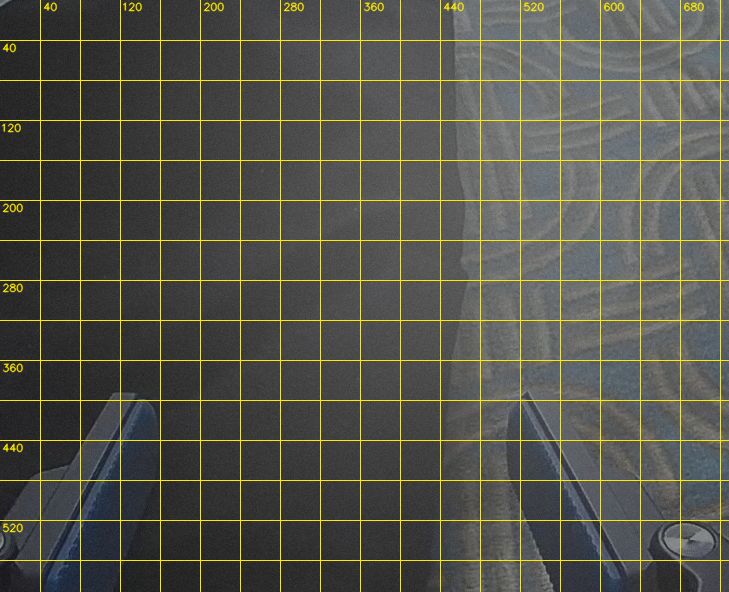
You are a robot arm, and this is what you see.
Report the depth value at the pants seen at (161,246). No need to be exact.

Its depth is about 18 cm.

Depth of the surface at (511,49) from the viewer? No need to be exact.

It's 22 cm away.

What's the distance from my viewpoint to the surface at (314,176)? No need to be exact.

About 17 cm from the camera.

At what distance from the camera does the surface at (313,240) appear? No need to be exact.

Depth: 17 cm.

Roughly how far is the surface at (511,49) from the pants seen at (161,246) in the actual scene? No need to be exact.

I'd say 13 cm.

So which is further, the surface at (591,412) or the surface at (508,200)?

The surface at (508,200) is the more distant one.

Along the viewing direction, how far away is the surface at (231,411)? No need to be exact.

Somewhere near 16 cm.

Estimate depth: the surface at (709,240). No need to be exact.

Depth: 17 cm.

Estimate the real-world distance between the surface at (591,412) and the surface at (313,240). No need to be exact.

That's roughly 8 cm.

